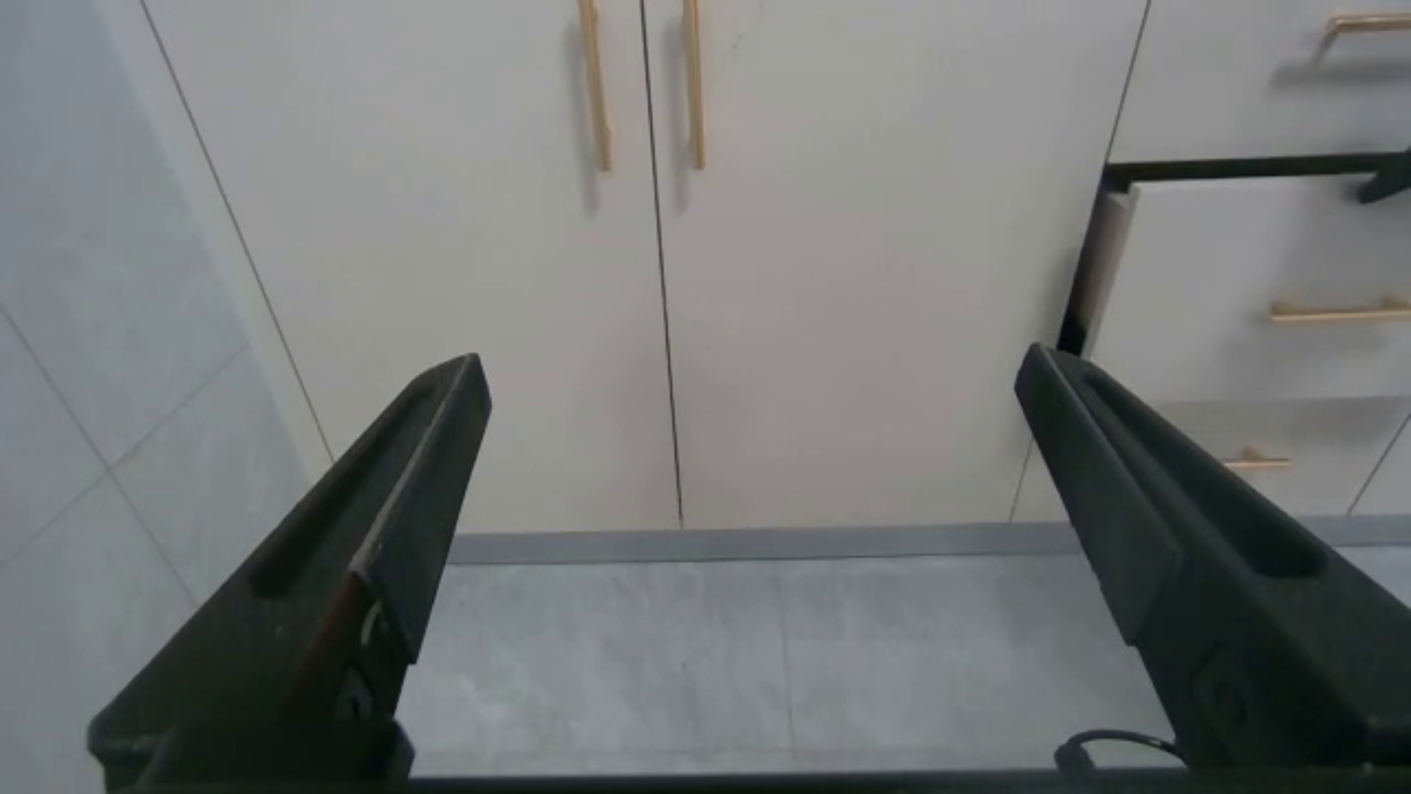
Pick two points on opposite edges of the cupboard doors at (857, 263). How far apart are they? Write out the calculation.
True size ≈ 39.7 cm
Edges: (664, 263), (1072, 263)
Size in pixels = 1072 − 664 = 408 px
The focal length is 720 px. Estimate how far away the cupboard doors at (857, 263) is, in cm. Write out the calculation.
Depth = focal length × true size ÷ size in pixels = 720 × 39.7 ÷ 408 = 70.1 cm
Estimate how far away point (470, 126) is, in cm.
60.9
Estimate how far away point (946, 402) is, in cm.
78.7
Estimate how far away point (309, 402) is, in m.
0.775
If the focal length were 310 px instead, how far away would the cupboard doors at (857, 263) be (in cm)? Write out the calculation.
Depth = focal length × true size ÷ size in pixels = 310 × 39.7 ÷ 408 = 30.2 cm
